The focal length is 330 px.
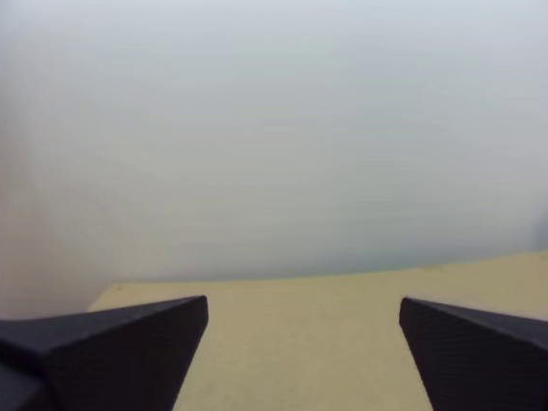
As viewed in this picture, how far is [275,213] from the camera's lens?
58.2 cm

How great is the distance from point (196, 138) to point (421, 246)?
0.479 metres

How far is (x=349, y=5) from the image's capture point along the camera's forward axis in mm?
526

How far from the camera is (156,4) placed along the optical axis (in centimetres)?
49.1

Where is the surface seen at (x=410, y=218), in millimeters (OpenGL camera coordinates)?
(267, -24, -609)

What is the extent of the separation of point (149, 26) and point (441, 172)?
624mm

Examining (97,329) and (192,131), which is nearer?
(97,329)

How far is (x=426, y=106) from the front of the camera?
57.7 centimetres

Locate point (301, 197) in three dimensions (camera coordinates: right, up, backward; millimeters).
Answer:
(49, 14, -583)

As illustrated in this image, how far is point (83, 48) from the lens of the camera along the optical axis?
0.497 m

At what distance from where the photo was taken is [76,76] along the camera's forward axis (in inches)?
19.95

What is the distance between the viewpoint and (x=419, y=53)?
55.5cm

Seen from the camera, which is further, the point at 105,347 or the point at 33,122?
the point at 33,122

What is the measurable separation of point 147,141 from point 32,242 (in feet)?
1.096

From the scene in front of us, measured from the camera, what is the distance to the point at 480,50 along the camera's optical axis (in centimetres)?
56.0

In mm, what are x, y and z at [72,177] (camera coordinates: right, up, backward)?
(-382, 57, -539)

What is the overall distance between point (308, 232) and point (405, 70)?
1.193 ft

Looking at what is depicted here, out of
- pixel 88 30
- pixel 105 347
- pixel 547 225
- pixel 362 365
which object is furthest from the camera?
pixel 547 225

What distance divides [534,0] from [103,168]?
3.563ft

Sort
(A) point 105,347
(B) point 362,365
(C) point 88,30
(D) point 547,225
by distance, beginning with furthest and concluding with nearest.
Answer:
(D) point 547,225, (C) point 88,30, (B) point 362,365, (A) point 105,347

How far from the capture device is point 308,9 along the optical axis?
52.2cm

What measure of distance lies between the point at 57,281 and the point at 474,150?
0.911m

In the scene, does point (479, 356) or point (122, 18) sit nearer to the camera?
point (479, 356)
